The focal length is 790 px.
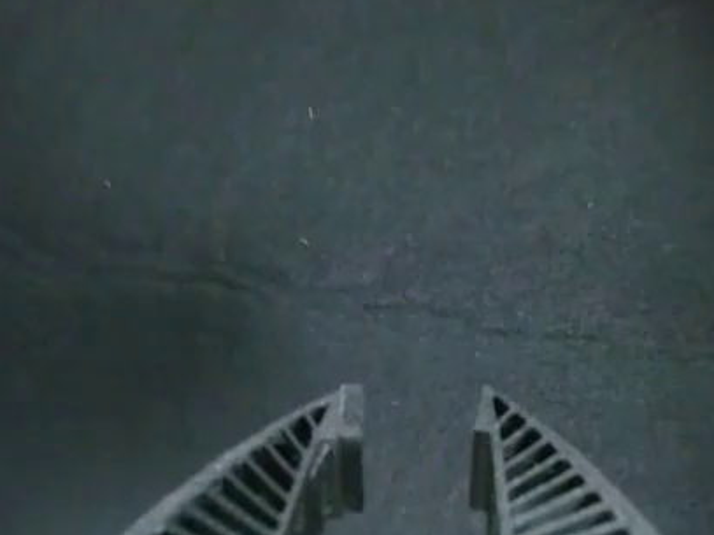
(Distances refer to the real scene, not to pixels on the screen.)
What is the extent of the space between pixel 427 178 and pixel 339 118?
1.38 inches

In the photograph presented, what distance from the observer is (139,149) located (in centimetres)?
25.7

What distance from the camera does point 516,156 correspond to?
0.240 m

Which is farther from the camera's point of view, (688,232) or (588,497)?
(688,232)

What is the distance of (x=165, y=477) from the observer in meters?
0.214

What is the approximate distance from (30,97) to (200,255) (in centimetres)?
8.2

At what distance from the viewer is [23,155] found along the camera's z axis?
0.855 ft

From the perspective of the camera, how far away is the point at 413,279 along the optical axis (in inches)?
9.01

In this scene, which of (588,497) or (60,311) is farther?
(60,311)

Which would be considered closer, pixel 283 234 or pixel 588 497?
pixel 588 497

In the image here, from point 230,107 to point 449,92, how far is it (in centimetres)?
6.9

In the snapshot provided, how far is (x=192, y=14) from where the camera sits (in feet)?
0.902

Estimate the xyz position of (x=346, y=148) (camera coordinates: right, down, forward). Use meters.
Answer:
(-0.003, -0.037, 0.249)

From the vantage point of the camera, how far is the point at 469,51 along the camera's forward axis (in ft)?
0.843

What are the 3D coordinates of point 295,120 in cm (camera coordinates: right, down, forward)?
(-1.9, -4.6, 25.5)

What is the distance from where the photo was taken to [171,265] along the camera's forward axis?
240 millimetres

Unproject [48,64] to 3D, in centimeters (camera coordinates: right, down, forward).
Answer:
(-10.0, -6.6, 27.3)

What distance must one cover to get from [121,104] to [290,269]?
0.081 meters

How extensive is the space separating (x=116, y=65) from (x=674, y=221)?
0.183 meters

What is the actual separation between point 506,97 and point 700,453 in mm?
121

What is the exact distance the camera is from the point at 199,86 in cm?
26.3
